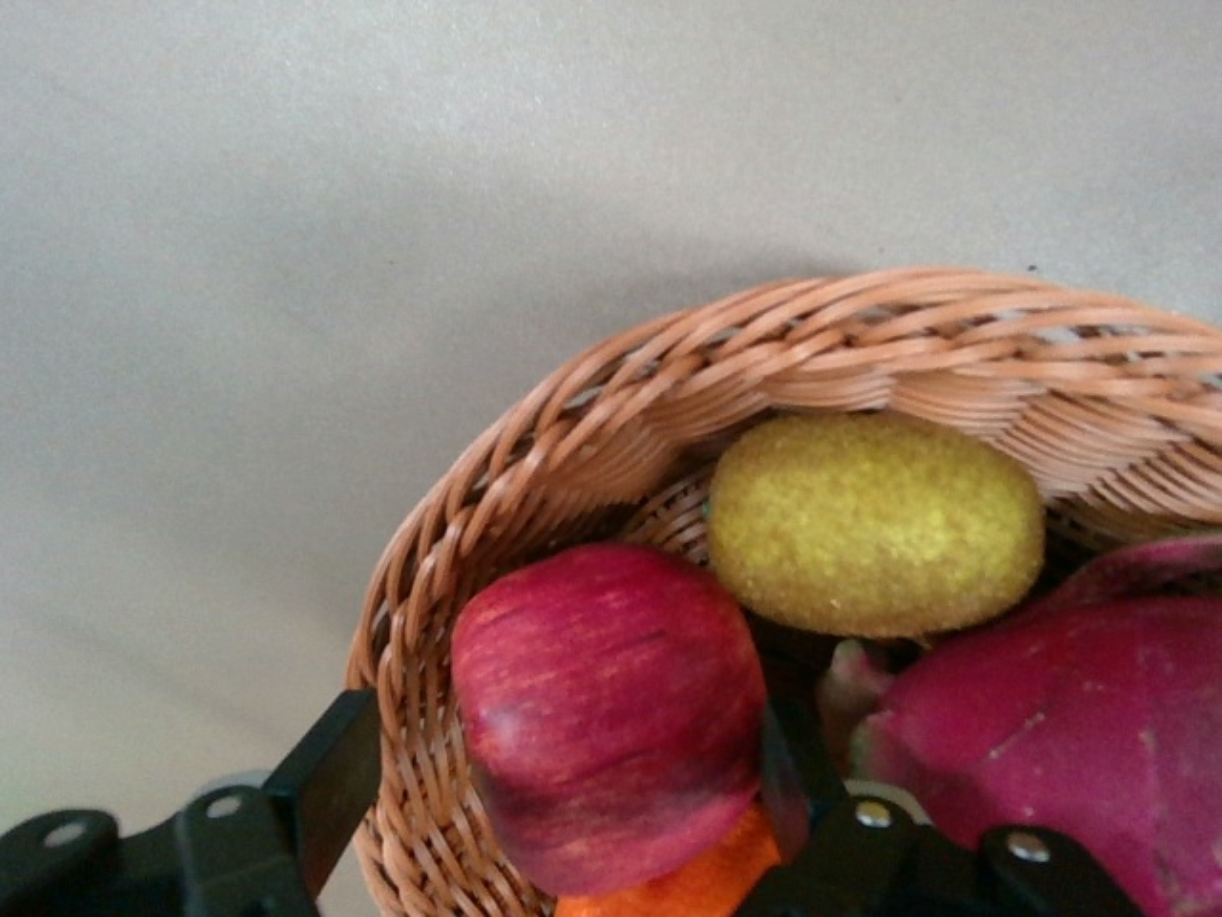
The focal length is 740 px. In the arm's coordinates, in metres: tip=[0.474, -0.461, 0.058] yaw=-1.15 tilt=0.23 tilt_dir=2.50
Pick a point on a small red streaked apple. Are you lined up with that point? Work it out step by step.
Small red streaked apple: at (608, 711)
Going straight down, the gripper lands at: (570, 746)
Gap right in the picture ≈ 0.014 m
Gap up in the picture ≈ 0.022 m
Picture right, in the arm's axes = (cos(yaw), sin(yaw)) = (cos(-1.15), sin(-1.15)) = (0.408, -0.913)
Picture up, in the arm's axes = (-sin(yaw), cos(yaw)) = (0.913, 0.408)
Move = gap right * picture right + gap up * picture up = 0.014 * (0.408, -0.913) + 0.022 * (0.913, 0.408) = (0.026, -0.004) m
Goal = tip + move = (0.474, -0.461) + (0.026, -0.004) = (0.500, -0.465) m
Length of the move = sqrt(0.026^2 + (-0.004)^2) = 0.026 m
Lined up (within 0.02 m)? 0.026 >= 0.02, so no
